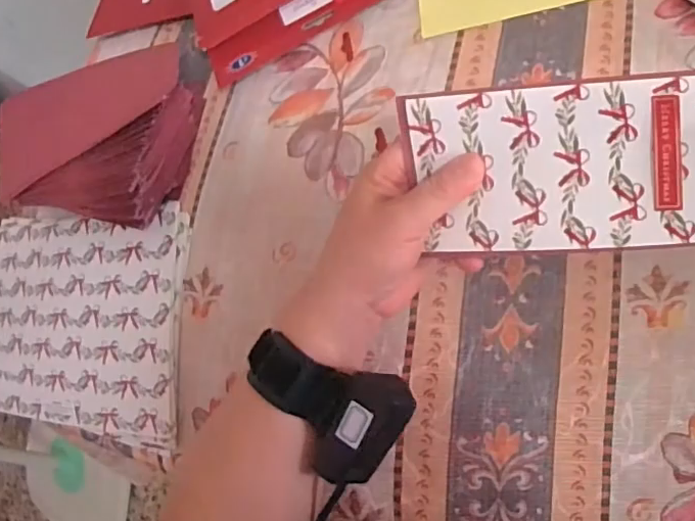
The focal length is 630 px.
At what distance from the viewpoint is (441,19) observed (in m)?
0.44

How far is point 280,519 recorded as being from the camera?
0.36 m

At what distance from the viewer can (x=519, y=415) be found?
355mm

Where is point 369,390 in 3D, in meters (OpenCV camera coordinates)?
(0.009, 0.069, 0.331)

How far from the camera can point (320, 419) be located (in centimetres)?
34.5

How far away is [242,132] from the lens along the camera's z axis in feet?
1.59

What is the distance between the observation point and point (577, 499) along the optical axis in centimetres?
32.9

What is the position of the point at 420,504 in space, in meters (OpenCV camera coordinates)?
(0.035, 0.151, 0.367)

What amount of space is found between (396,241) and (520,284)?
9.1 centimetres

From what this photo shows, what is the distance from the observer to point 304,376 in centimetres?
34.5

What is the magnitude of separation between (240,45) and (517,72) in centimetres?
23.3

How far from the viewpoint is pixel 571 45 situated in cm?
39.4

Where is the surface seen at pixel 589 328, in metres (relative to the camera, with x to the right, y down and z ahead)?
(0.137, 0.043, 0.346)

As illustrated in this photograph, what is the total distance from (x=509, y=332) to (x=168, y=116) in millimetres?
278

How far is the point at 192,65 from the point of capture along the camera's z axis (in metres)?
0.54

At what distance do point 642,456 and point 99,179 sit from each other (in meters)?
0.39
